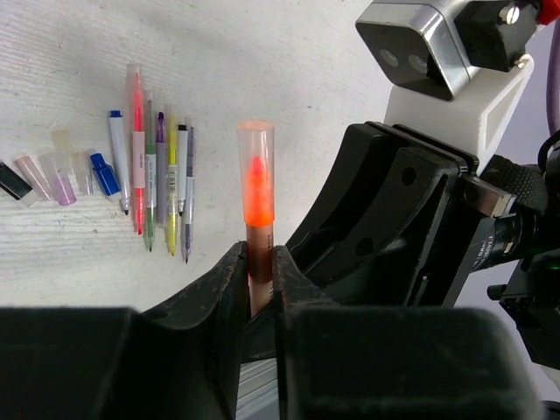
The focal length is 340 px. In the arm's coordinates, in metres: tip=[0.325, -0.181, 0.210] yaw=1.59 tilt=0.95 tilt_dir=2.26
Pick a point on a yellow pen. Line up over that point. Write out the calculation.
Yellow pen: pixel (171, 170)
Spot straight below the gripper: (90, 178)
Gap right in the image ≈ 0.068 m
Gap up in the image ≈ -0.004 m
Image right, in the arm's axes = (cos(yaw), sin(yaw)) = (cos(1.59), sin(1.59)) = (-0.019, 1.000)
Image up, in the arm's axes = (-sin(yaw), cos(yaw)) = (-1.000, -0.019)
Move = gap right × image right + gap up × image up = 0.068 × (-0.019, 1.000) + (-0.004) × (-1.000, -0.019) = (0.003, 0.068) m
Goal = tip + move = (0.325, -0.181) + (0.003, 0.068) = (0.328, -0.113) m
Length of the move = √(0.003² + 0.068²) = 0.068 m
Lined up before the move (within 0.02 m)? 0.068 ≥ 0.02, so no
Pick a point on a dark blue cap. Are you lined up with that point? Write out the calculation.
Dark blue cap: pixel (103, 171)
Spot straight below the gripper: (90, 178)
Gap right in the image ≈ 0.007 m
Gap up in the image ≈ 0.006 m
Image right, in the arm's axes = (cos(yaw), sin(yaw)) = (cos(1.59), sin(1.59)) = (-0.019, 1.000)
Image up, in the arm's axes = (-sin(yaw), cos(yaw)) = (-1.000, -0.019)
Move = gap right × image right + gap up × image up = 0.007 × (-0.019, 1.000) + 0.006 × (-1.000, -0.019) = (-0.006, 0.007) m
Goal = tip + move = (0.325, -0.181) + (-0.006, 0.007) = (0.319, -0.174) m
Length of the move = √((-0.006)² + 0.007²) = 0.009 m
Lined up (within 0.02 m)? 0.009 < 0.02, so yes
